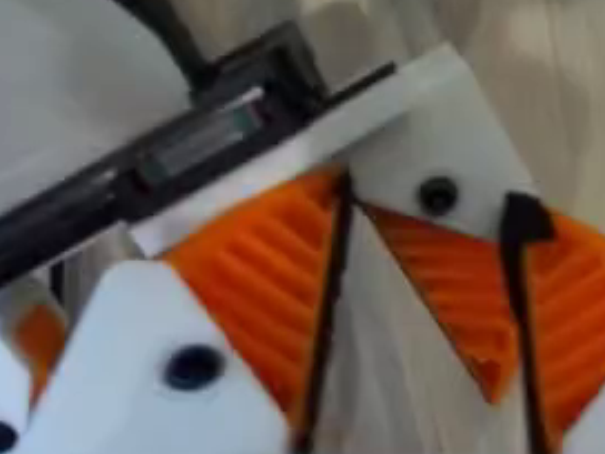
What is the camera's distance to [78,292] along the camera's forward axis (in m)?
0.423

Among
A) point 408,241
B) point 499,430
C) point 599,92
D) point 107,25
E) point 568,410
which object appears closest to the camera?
point 568,410

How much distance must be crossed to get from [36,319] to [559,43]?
24.2 centimetres

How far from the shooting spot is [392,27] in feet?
1.172

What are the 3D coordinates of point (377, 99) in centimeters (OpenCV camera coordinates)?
(1.7, -2.9, 18.0)

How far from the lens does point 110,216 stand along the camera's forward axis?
19.4cm

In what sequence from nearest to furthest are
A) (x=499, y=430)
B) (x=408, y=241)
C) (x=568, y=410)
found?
(x=568, y=410) < (x=408, y=241) < (x=499, y=430)

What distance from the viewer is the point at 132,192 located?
0.621 ft

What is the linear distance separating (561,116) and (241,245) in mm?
232

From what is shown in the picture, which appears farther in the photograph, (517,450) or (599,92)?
(517,450)

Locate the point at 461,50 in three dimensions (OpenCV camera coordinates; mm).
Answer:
(71, -80, 356)

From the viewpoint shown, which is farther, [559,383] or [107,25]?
[107,25]

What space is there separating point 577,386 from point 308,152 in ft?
0.253

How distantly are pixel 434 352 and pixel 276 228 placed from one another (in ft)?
0.818

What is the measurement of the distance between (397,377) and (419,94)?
0.259m

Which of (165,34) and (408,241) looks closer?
(165,34)

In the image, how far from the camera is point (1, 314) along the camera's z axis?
22.6 cm

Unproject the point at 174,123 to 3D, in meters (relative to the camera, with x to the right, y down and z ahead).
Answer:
(-0.028, -0.023, 0.184)

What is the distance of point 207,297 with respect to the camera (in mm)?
169

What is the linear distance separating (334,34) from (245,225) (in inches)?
7.93

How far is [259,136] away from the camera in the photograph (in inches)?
7.18

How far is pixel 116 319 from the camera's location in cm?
16.1

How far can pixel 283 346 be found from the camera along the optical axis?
15.6cm
